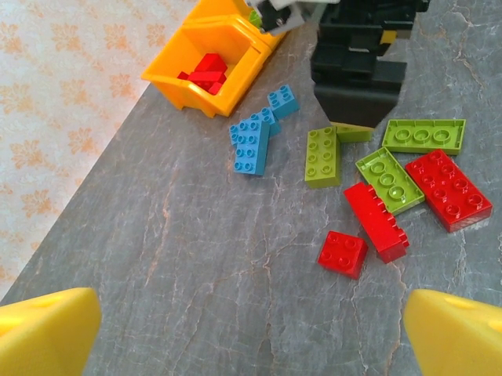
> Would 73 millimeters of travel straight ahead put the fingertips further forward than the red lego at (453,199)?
no
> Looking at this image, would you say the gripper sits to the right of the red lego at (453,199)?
no
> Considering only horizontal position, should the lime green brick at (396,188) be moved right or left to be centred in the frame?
left
